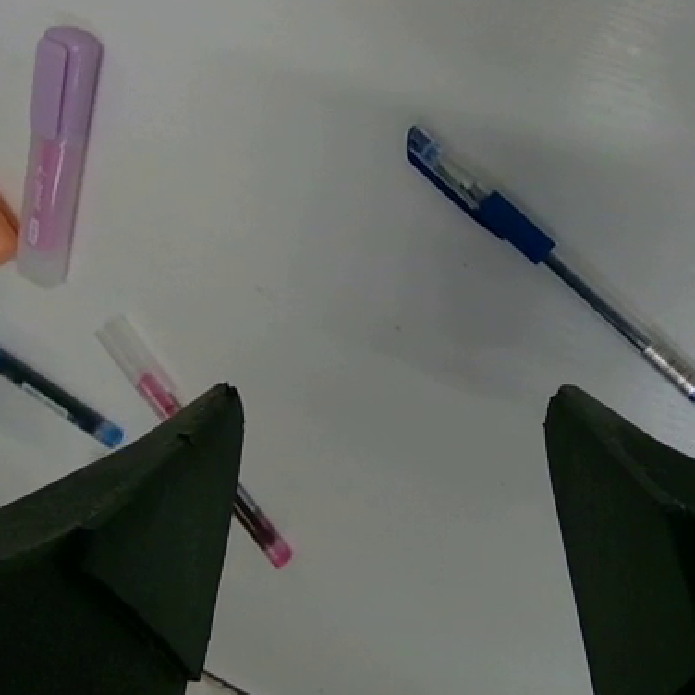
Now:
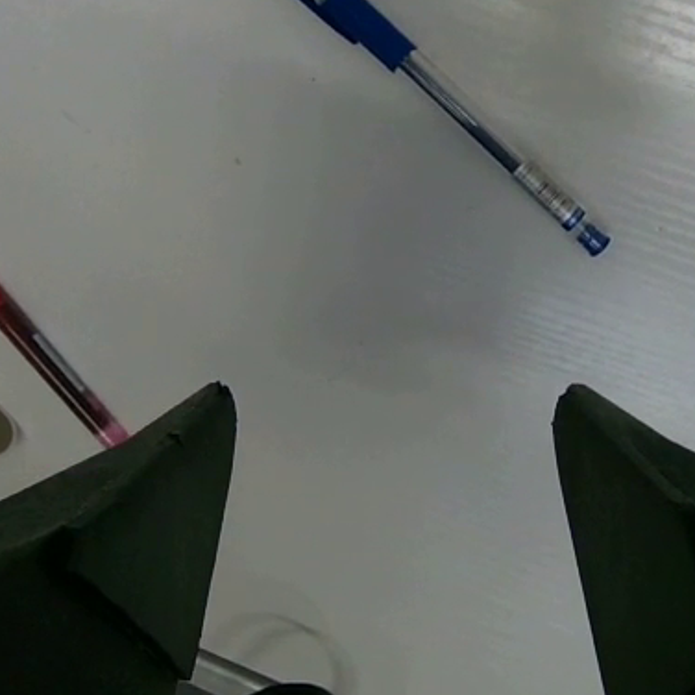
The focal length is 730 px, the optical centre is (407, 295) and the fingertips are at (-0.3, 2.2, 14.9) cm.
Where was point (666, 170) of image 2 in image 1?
out of view
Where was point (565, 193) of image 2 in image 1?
[691, 368]
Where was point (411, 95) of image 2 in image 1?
[551, 282]
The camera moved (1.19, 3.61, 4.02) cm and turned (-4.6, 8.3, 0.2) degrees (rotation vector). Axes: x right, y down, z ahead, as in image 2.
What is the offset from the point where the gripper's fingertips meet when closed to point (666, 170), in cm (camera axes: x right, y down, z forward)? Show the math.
Match in image 1: out of view, so can't triangulate
Depth ≈ 21.6 cm
Right of the camera = (x - centre x) × depth / focal length = (666 - 407) × 21.6 / 730 = 7.7 cm
Down from the camera = (y - centre y) × depth / focal length = (170 - 295) × 21.6 / 730 = -3.7 cm
Offset = (right, down, depth) - fingertips = (7.7, -3.7, 21.6) - (-0.3, 2.2, 14.9) = (8.0, -5.9, 6.7) cm
Between the fingers? no
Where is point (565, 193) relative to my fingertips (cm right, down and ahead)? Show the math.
Match in image 1: (691, 368)
Lens distortion: small
Without the rotation = (691, 368) rotated by (4.6, -8.3, -0.2) degrees = (574, 306)
Shift in y = 306 - 193 = 113 px
Pixels from centre = 306 - 295 = 11 px
Depth = (focal length × move down - pixels from centre × move ahead) / shift = (730 × 3.61 - 11 × 4.02) / 113 = (2635.3 - 44.22) / 113 = 2591.08 / 113 = 22.9 cm
Right of the camera = (x - centre x) × depth / focal length = (565 - 407) × 22.9 / 730 = 5.0 cm
Down from the camera = (y - centre y) × depth / focal length = (193 - 295) × 22.9 / 730 = -3.2 cm
Offset = (right, down, depth) - fingertips = (5.0, -3.2, 22.9) - (-0.3, 2.2, 14.9) = (5.3, -5.4, 8.0) cm
Between the fingers? no
